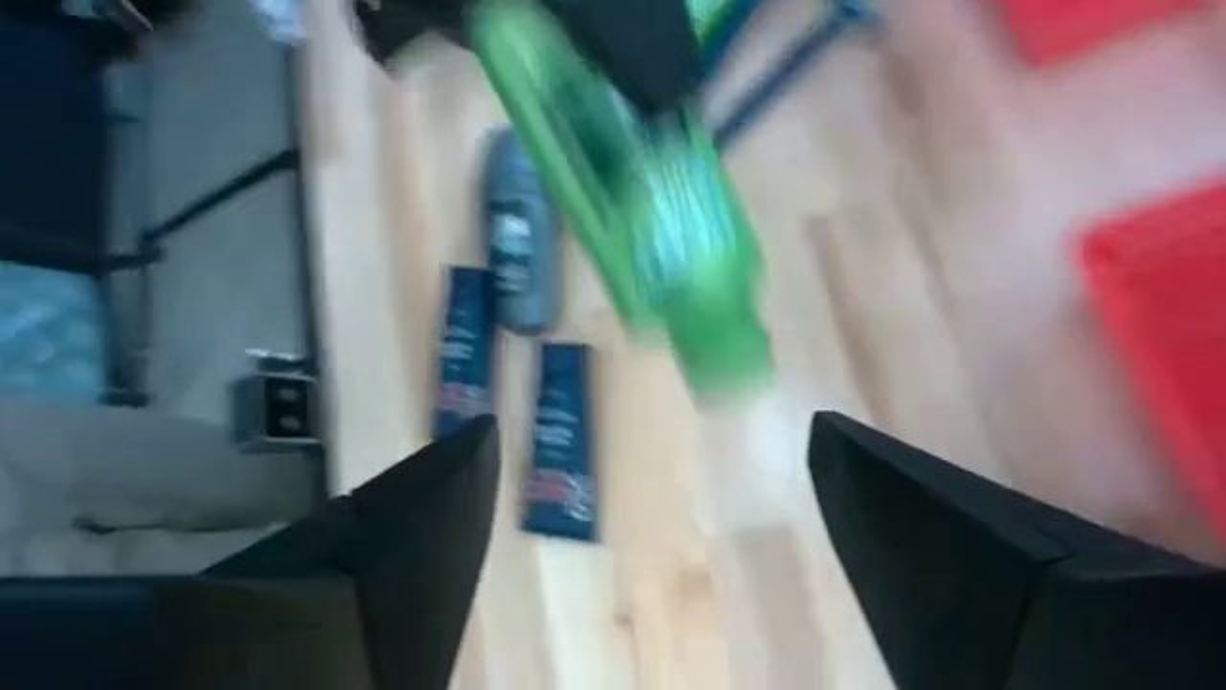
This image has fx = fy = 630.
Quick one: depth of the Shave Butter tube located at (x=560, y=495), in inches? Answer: roughly 12.6 in
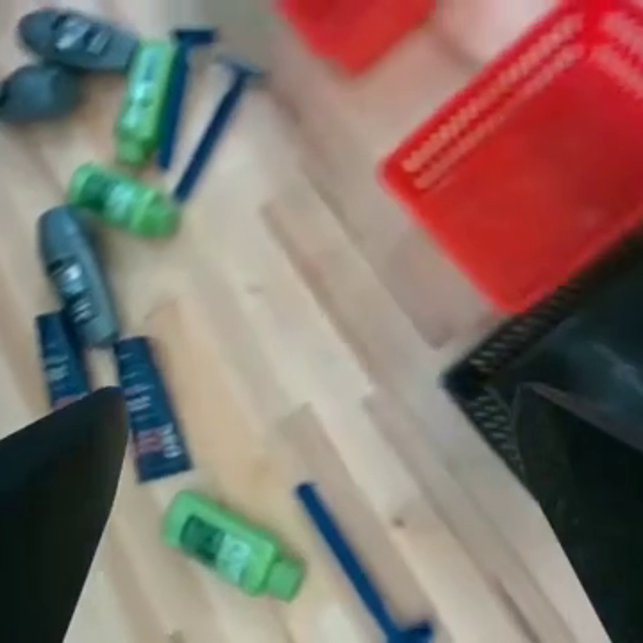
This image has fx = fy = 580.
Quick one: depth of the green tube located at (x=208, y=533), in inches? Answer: roughly 14.8 in
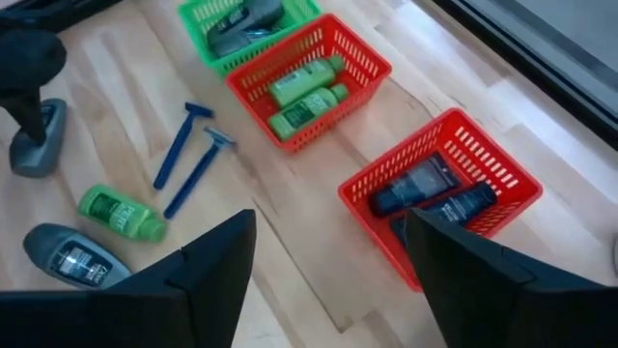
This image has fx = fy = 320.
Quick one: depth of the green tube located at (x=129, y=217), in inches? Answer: roughly 13.0 in
